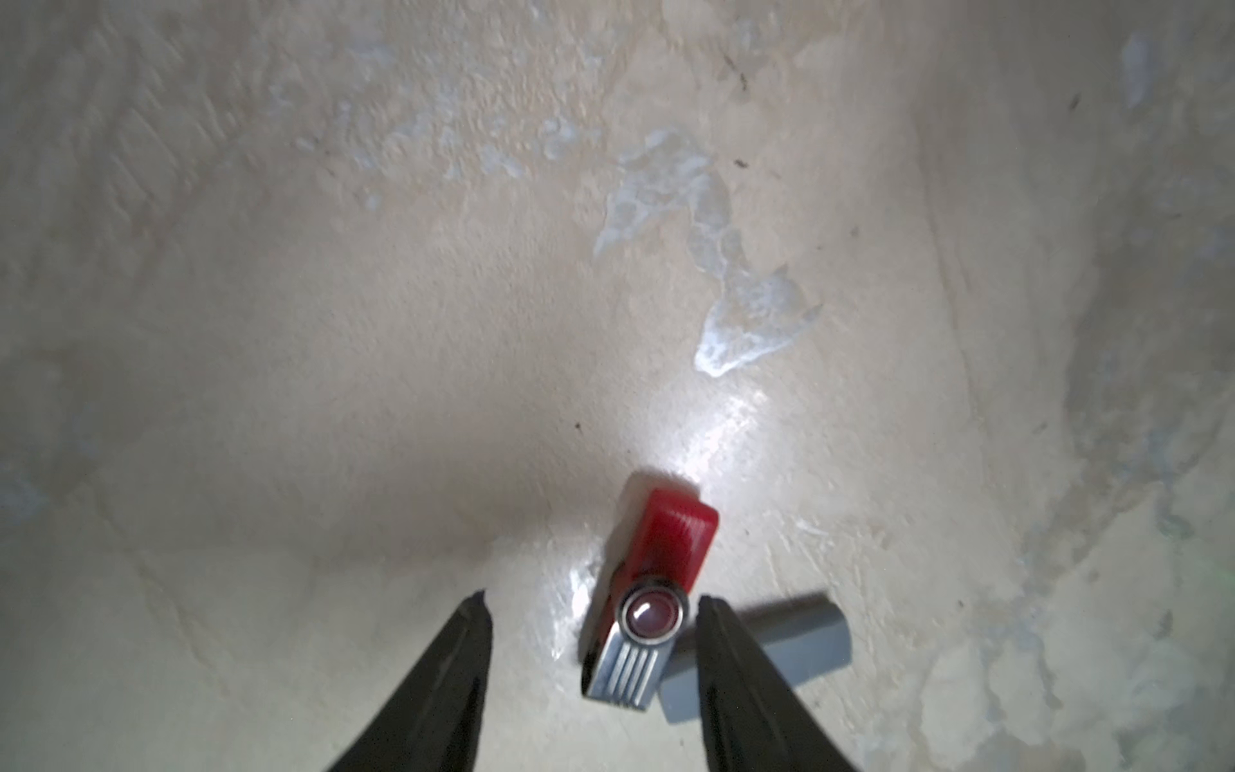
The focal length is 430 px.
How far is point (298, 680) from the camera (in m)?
0.102
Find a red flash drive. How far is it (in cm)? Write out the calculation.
Pixel: (645, 615)
Edge pixels: (614, 703), (684, 494)
Size in the image = sqrt((684 - 614)^2 + (703 - 494)^2) = 220 px
Physical size ≈ 5.2 cm
Depth = focal length * physical size / size in the image = 430 * 5.2 / 220 = 10.2 cm
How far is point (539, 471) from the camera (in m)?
0.101
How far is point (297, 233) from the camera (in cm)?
8.7
